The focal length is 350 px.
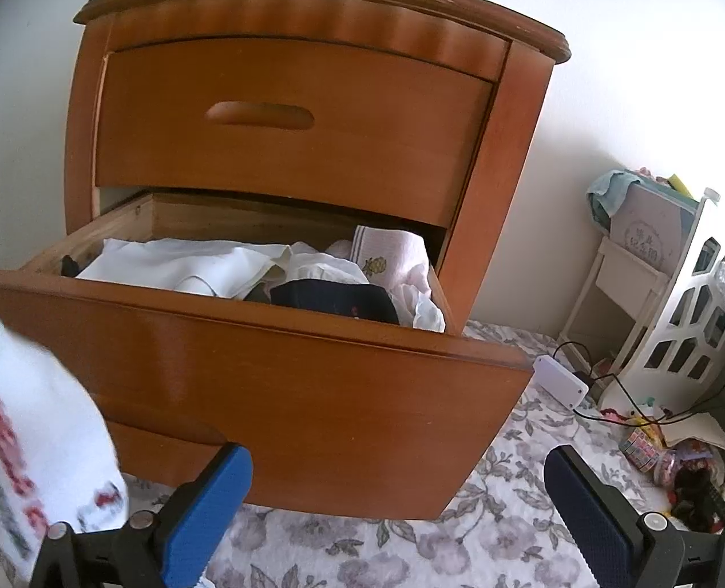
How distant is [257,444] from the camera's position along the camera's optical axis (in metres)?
0.167

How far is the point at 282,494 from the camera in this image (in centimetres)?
18.8

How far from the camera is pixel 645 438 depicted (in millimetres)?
422

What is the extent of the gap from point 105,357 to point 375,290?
7.27 inches

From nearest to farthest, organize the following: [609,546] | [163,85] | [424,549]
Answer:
[609,546]
[163,85]
[424,549]

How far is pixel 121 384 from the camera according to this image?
150 mm

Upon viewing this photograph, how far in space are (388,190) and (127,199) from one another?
0.333 metres

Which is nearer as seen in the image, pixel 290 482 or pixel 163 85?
pixel 290 482

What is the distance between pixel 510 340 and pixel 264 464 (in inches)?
26.05

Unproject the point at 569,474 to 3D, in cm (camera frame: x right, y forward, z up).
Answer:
(5.8, 7.7, -4.9)

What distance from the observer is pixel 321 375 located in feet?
0.481

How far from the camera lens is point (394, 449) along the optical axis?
16.8 centimetres

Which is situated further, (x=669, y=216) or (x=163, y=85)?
(x=669, y=216)

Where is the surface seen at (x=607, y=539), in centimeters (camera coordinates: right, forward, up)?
(5.7, 5.1, -5.6)

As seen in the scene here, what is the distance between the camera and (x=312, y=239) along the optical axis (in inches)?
16.95

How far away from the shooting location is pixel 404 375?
14.6 centimetres

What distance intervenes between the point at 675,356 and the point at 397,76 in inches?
29.66

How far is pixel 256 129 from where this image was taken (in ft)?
0.916

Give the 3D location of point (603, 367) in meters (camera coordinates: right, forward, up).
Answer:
(0.597, 0.708, -0.165)

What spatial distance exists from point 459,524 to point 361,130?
16.27 inches

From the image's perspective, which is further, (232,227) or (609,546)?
(232,227)

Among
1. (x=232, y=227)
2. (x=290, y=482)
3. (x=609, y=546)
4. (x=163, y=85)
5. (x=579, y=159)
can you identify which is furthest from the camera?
(x=579, y=159)

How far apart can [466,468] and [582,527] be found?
0.395ft
